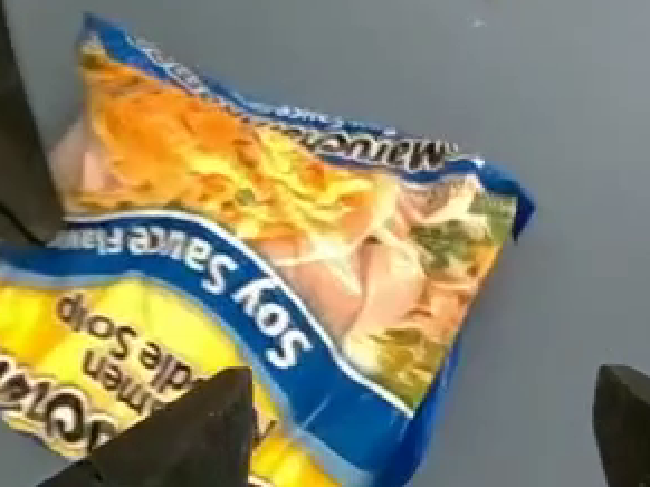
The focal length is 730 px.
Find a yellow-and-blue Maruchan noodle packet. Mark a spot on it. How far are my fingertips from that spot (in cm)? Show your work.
Where the fingertips would meet: pixel (442, 406), depth ≈ 10.9 cm
Yellow-and-blue Maruchan noodle packet: pixel (284, 233), depth ≈ 16.5 cm
Forward = object depth − fingertip depth = 16.5 − 10.9 = 5.6 cm
Right of the fingertips ≈ -3.0 cm
Down from the fingertips ≈ -2.9 cm
Distance = √(forward² + right² + down²) = √(5.6² + (-3.0)² + (-2.9)²) = 7.0 cm
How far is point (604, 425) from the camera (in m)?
0.105
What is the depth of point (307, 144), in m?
0.173
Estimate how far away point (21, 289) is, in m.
0.176
